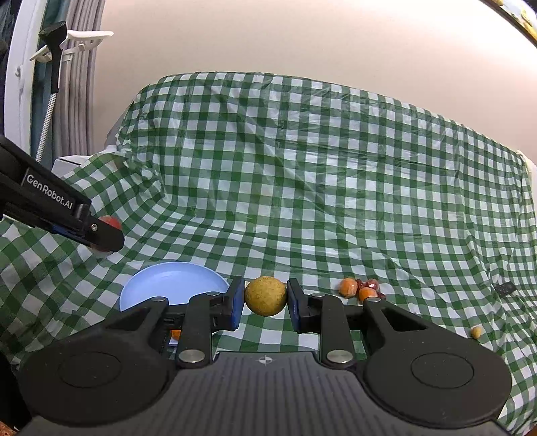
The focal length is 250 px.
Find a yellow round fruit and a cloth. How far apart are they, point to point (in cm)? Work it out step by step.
Yellow round fruit: at (265, 295), depth ≈ 12.7 cm
Cloth: at (250, 176), depth ≈ 70.8 cm
Offset in the image plane ≈ 18.0 cm
Depth offset = 70.8 - 12.7 = 58.1 cm
Distance = √(offset in the image plane² + depth offset²) = √(18.0² + 58.1²) = 60.8 cm
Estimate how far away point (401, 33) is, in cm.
62.2
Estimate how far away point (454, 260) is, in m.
0.59
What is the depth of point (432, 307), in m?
0.46
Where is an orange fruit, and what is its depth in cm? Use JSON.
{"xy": [347, 286], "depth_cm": 48.2}
